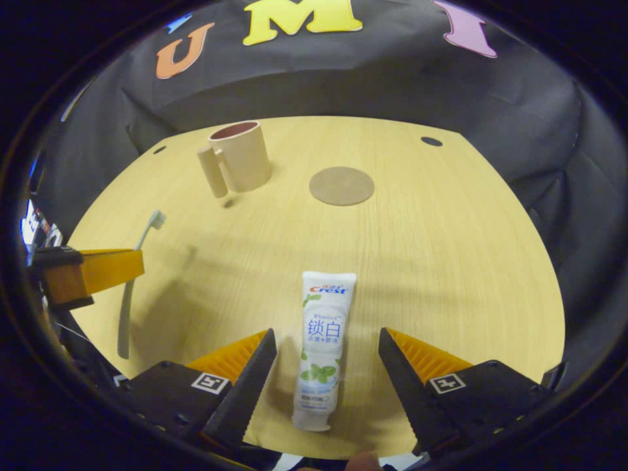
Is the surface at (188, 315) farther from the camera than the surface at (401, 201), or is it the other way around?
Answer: the surface at (401, 201)
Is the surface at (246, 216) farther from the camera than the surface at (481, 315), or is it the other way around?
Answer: the surface at (246, 216)
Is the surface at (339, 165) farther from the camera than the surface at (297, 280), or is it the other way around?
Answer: the surface at (339, 165)
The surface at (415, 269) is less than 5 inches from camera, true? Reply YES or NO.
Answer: NO
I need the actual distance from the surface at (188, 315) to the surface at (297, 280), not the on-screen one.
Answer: 4.8 inches
